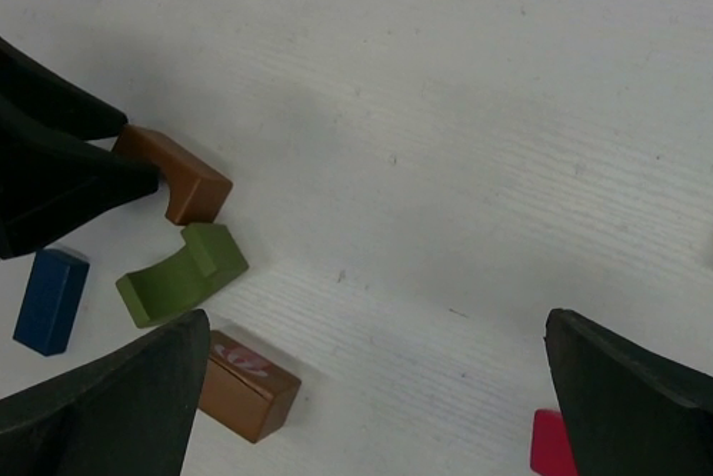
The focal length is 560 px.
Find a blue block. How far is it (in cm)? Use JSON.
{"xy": [49, 310], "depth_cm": 33.0}
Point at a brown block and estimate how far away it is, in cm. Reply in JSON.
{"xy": [249, 393], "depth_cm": 27.1}
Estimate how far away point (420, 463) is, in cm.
27.6
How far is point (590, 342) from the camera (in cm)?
11.7
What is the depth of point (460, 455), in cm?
27.0
